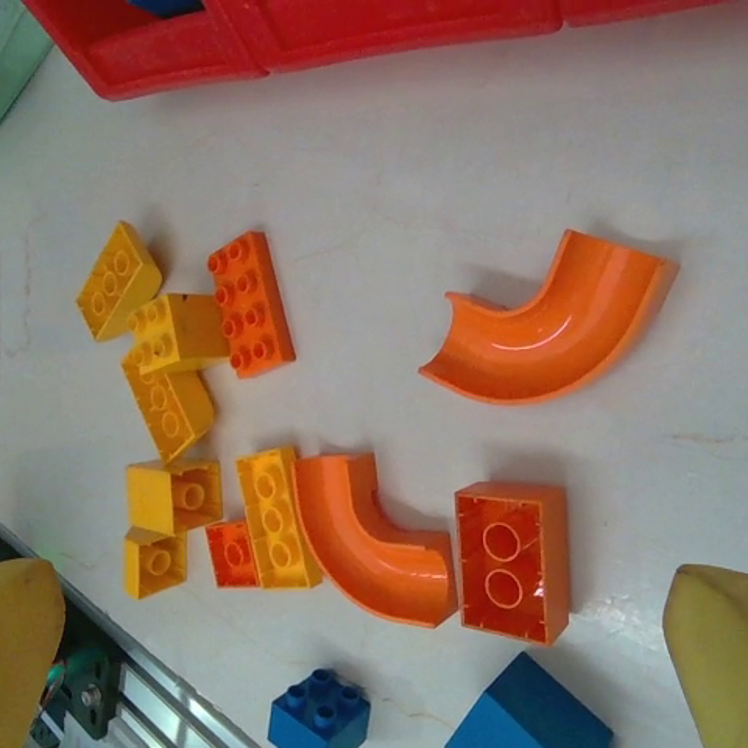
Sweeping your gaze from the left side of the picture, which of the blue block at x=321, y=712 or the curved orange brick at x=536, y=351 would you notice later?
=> the curved orange brick
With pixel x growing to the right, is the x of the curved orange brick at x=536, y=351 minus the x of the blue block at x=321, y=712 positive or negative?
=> positive
